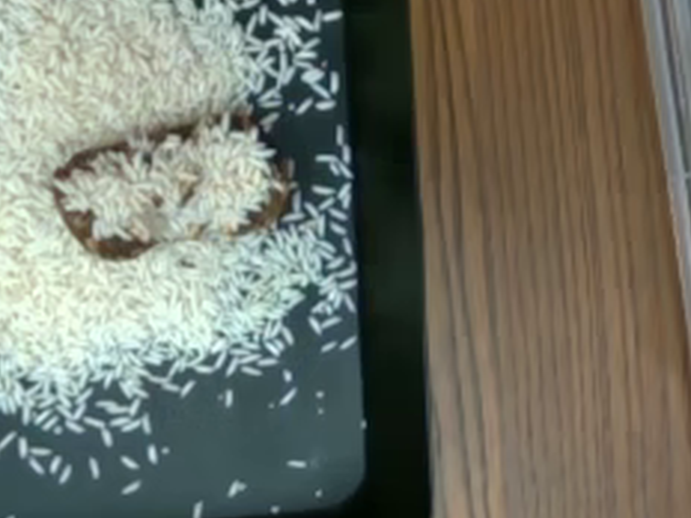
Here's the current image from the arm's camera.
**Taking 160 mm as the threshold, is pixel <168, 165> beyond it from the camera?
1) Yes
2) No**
1

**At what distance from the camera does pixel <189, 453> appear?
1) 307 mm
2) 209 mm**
1

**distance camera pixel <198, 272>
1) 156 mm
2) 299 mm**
2

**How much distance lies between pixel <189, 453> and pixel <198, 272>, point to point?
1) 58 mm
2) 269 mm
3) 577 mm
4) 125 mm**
1

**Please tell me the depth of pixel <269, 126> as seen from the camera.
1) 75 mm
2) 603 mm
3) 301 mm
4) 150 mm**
3

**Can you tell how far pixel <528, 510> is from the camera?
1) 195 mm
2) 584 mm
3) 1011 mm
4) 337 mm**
4

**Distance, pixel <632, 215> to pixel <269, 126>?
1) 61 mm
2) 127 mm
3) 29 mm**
2

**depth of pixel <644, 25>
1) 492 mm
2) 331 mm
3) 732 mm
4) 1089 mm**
2

